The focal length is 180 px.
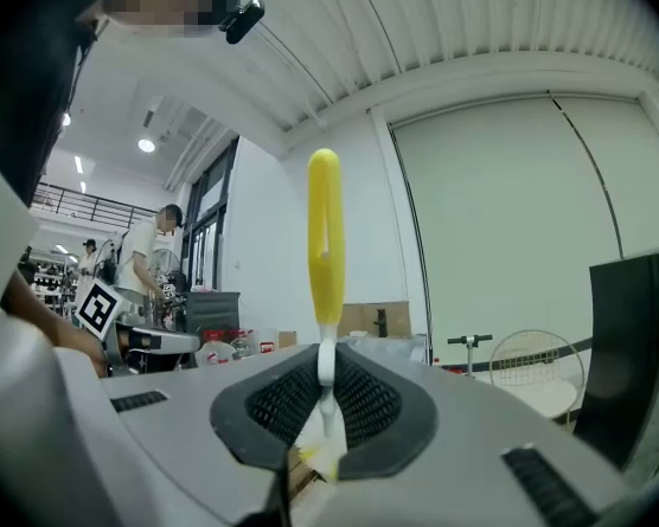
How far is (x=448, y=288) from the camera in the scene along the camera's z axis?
110.1cm

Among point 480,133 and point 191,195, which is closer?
point 480,133

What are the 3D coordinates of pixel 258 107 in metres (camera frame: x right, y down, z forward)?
(-0.745, -1.633, 1.428)

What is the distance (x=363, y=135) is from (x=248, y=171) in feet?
5.699

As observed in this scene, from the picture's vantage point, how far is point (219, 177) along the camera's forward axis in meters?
3.598

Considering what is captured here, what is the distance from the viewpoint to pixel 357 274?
129.5cm

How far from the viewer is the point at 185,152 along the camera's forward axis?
11.867ft

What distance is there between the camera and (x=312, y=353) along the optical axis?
0.096m

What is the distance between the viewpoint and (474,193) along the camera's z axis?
103.8cm

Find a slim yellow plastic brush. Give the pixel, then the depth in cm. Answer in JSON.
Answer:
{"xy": [324, 231], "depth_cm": 8.4}

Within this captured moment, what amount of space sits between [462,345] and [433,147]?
5.101 feet

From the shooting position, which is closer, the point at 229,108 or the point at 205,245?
the point at 229,108

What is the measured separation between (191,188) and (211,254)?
3412mm

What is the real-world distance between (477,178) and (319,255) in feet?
5.193

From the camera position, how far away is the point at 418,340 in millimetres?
866

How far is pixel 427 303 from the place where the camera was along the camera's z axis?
1158 millimetres

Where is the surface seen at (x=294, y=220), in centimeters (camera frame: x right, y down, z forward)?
(-33.7, -40.9, 167.0)

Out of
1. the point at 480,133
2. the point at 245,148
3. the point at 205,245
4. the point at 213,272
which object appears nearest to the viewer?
the point at 480,133
